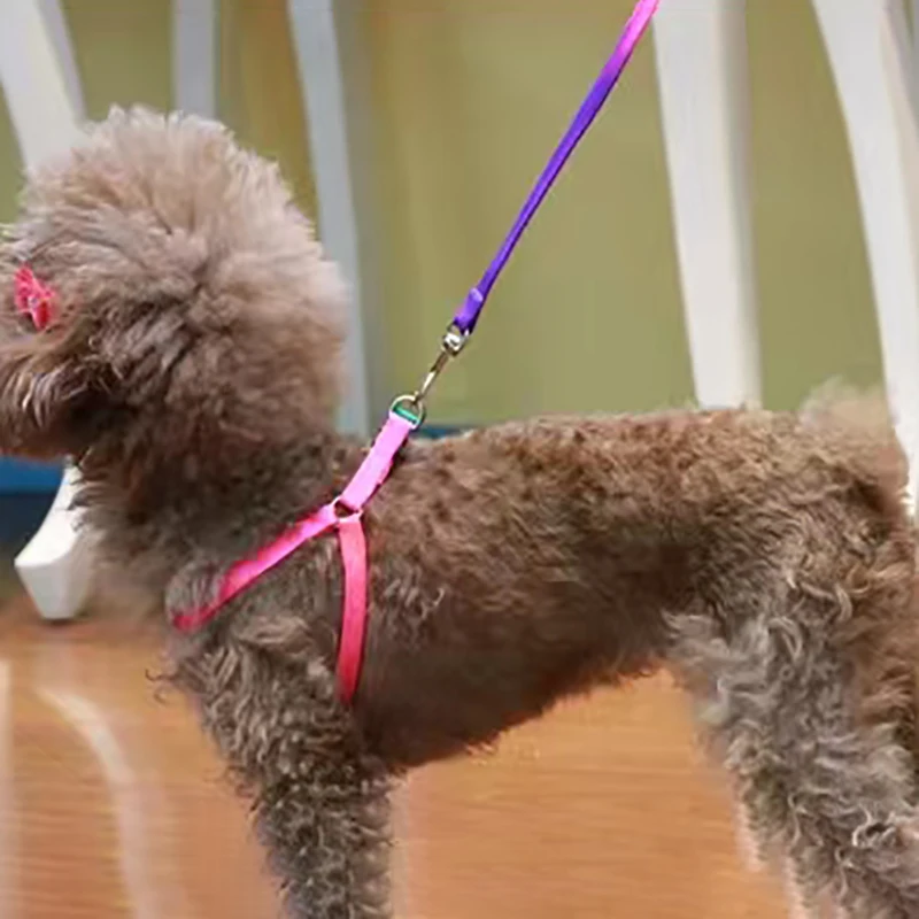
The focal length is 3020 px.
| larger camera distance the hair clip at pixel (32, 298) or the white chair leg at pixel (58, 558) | white chair leg |
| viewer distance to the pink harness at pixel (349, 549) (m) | 1.5 |
